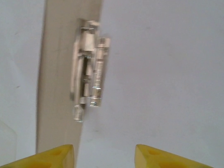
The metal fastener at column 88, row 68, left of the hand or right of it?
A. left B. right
A
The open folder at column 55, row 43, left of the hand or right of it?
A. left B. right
A
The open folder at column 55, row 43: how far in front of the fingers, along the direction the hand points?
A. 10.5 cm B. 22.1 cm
A
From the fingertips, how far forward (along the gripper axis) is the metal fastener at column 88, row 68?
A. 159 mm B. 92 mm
B
